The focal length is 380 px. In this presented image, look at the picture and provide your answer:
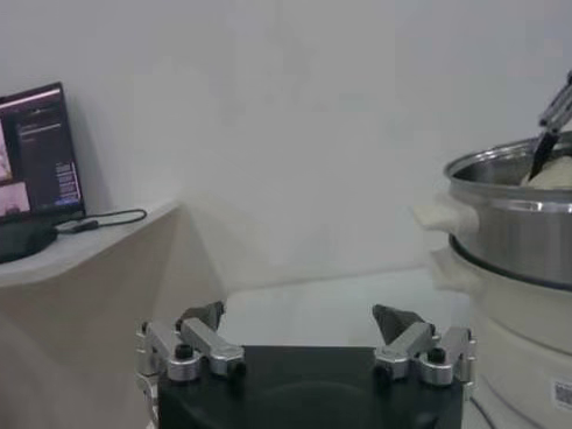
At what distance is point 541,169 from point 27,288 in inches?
38.87

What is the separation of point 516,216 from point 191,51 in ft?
1.96

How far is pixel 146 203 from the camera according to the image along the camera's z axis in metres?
0.75

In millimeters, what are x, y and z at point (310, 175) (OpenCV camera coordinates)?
(44, -70, 695)

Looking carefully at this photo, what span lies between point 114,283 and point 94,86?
40.0cm

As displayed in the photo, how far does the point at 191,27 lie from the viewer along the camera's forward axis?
2.187ft

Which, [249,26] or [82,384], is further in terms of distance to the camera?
[82,384]

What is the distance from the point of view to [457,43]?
0.61 metres

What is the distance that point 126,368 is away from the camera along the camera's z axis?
86.8 cm

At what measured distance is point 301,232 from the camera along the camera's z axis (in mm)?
723

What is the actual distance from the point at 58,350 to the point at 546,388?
960mm

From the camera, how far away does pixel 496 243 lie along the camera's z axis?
29.4cm

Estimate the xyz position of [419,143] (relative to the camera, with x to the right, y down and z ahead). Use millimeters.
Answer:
(228, -120, 652)

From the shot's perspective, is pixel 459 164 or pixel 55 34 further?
pixel 55 34

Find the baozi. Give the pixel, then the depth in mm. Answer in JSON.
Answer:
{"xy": [563, 173], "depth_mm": 379}

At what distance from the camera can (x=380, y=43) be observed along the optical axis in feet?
2.05

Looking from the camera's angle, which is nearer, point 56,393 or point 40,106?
point 40,106

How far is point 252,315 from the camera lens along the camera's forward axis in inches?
25.91
